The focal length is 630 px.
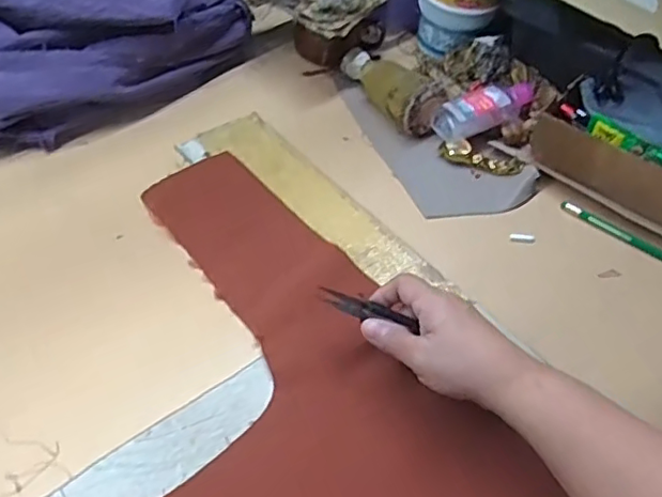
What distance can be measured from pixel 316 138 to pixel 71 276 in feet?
0.889

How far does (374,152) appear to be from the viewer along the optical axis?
2.048 ft

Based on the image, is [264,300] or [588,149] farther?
[588,149]

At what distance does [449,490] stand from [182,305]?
241 mm

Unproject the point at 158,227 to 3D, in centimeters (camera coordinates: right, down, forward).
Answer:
(-14.7, -1.8, 54.1)

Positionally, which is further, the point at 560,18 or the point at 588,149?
the point at 560,18

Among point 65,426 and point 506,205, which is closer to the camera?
point 65,426

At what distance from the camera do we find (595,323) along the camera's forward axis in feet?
1.777

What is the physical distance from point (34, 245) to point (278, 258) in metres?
0.198

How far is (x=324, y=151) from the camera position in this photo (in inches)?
24.84

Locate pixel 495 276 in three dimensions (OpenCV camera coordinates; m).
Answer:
(0.141, 0.024, 0.541)

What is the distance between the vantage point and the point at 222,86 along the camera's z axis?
2.278 feet

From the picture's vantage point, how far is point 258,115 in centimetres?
65.3

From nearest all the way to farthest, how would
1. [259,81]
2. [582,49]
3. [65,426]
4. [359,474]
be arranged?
[359,474]
[65,426]
[582,49]
[259,81]

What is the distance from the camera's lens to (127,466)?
0.402 metres

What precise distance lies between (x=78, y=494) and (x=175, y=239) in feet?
0.705

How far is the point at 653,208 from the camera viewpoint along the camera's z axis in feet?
1.828

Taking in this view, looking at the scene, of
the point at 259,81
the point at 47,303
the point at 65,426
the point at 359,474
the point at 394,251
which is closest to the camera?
the point at 359,474

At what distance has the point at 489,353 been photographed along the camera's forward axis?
0.378m

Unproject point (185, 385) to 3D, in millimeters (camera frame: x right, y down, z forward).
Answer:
(-102, 96, 446)

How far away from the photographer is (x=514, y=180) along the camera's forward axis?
0.594m

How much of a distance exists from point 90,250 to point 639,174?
1.538 ft

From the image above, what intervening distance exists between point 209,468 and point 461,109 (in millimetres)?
399
